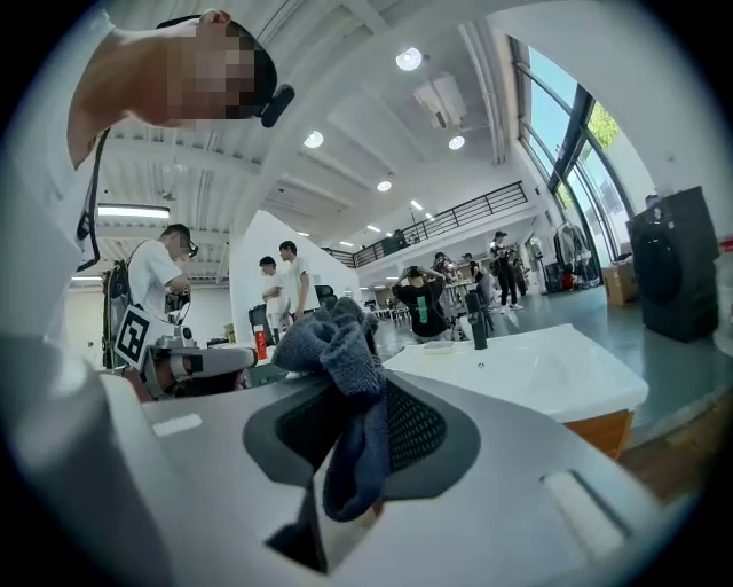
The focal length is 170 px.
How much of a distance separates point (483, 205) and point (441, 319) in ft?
18.635

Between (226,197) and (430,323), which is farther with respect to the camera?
(226,197)

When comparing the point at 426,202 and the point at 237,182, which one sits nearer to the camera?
the point at 237,182

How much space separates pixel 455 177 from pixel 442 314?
640.9 cm

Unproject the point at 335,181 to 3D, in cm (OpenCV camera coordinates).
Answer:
(-146.4, -463.3, 681.5)

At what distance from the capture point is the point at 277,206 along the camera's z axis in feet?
23.656

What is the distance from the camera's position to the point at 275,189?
622.1 cm

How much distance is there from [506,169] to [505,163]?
0.741 ft

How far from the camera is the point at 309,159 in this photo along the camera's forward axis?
5.327 metres

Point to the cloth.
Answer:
(340,343)

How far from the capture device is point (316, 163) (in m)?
5.583

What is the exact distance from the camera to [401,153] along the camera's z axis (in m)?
5.567

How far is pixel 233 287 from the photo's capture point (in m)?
2.571

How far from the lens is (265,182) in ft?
5.819

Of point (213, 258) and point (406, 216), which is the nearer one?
point (213, 258)

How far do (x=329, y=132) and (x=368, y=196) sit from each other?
3985mm

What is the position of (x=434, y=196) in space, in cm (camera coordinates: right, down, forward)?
(265.7, -365.6, 624.2)

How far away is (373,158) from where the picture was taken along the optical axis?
228.28 inches
